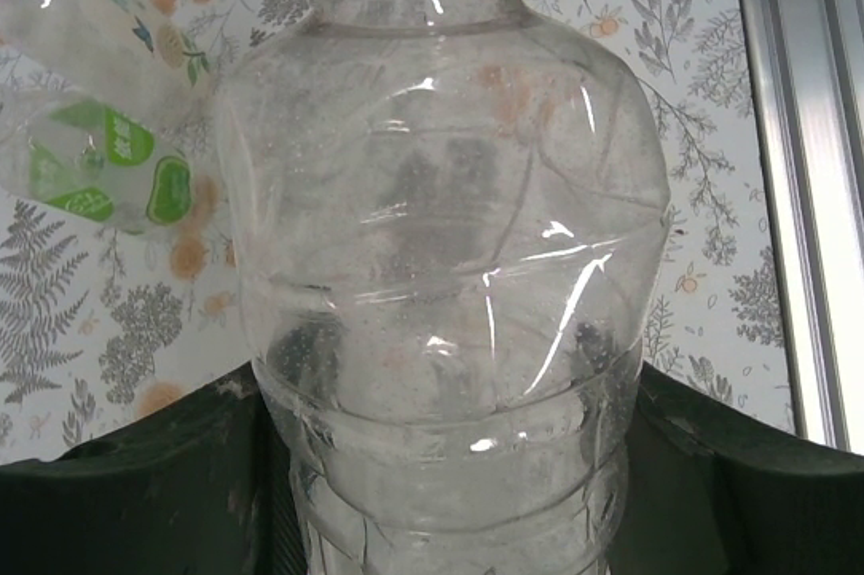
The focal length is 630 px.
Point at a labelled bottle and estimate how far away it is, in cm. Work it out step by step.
Pixel: (64, 152)
Edge pixels: (46, 204), (83, 93)
Span in pixels = sqrt((83 - 46)^2 + (204 - 93)^2) = 117 px
Actual span: about 6.6 cm
Depth = focal length * actual span / span in pixels = 630 * 6.6 / 117 = 35.5 cm
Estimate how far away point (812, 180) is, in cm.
34.1
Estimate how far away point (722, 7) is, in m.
0.376
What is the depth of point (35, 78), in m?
0.514
